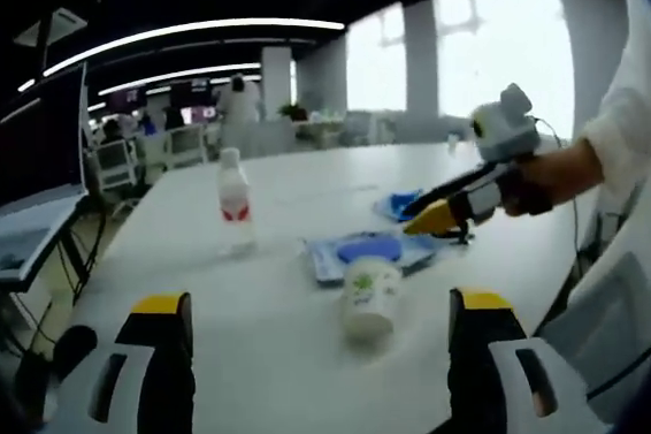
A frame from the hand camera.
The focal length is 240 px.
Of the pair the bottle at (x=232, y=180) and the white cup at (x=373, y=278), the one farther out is the bottle.
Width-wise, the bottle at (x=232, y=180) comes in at 4.7 cm.
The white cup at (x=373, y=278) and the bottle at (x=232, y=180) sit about 25.3 cm from each other.
